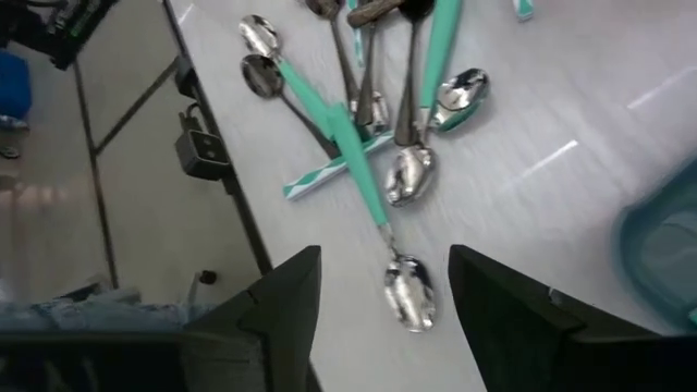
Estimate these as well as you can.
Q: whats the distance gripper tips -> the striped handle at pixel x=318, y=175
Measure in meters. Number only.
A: 0.220
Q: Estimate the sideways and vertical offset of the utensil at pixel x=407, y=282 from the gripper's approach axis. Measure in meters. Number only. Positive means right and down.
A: [0.034, 0.098]
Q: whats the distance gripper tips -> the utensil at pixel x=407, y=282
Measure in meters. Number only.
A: 0.168
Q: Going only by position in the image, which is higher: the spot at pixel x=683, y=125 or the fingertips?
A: the spot at pixel x=683, y=125
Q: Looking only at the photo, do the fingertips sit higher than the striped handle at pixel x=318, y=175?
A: no
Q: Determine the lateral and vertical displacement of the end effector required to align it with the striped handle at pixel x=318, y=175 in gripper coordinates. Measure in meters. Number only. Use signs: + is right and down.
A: [-0.039, 0.038]
